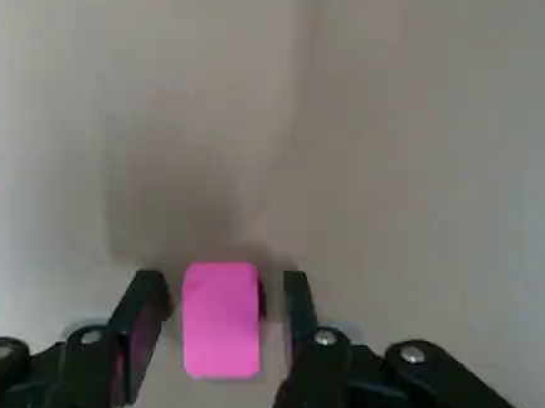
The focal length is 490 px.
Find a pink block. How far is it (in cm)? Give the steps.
Location: (219, 290)
Opposite edges: (220, 263), (220, 377)
Apparent size = 377 - 263 = 114 px
True size ≈ 3.4 cm
Distance = focal length × true size / apparent size = 490 × 3.4 / 114 = 14.6 cm
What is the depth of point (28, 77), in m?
0.147
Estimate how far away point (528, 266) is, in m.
0.155
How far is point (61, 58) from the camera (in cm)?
14.6
